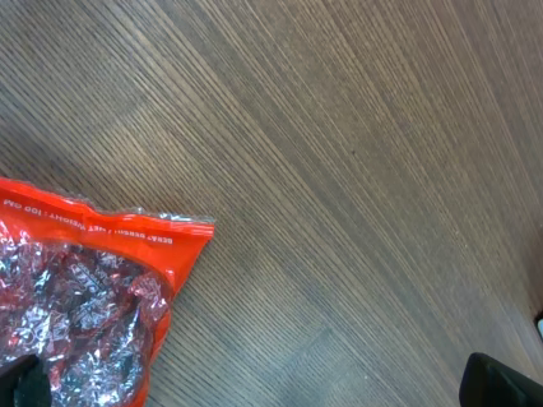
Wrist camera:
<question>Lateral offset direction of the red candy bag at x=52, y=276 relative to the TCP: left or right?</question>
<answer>left</answer>
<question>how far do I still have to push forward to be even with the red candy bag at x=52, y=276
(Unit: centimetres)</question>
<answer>6.2</answer>
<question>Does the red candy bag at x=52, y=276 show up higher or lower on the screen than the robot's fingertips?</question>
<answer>higher</answer>
